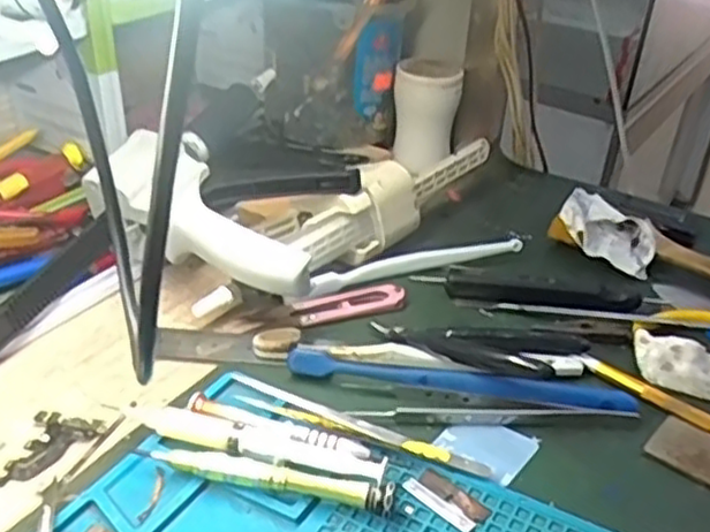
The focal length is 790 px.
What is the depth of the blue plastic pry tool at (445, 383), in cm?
42.6
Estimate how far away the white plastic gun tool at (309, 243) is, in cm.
55.8
